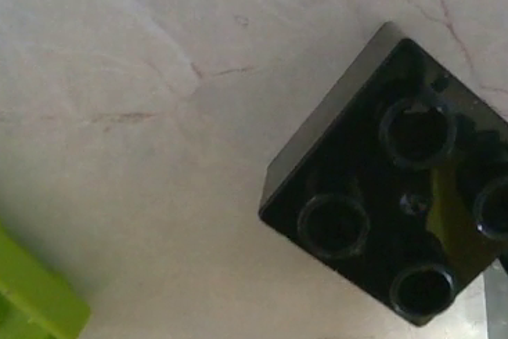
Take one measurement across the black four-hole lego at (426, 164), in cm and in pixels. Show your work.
Real span: about 3.1 cm
Endpoints: (338, 272), (480, 101)
Span in pixels = sqrt((480 - 338)^2 + (272 - 101)^2) = 222 px
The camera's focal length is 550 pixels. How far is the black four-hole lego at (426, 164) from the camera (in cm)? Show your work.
Distance = focal length * real span / span in pixels = 550 * 3.1 / 222 = 7.7 cm
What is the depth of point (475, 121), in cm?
7.2
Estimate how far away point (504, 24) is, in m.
0.083
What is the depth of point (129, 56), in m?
0.085
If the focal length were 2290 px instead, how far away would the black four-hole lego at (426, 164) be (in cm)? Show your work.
Distance = focal length * real span / span in pixels = 2290 * 3.1 / 222 = 32.0 cm
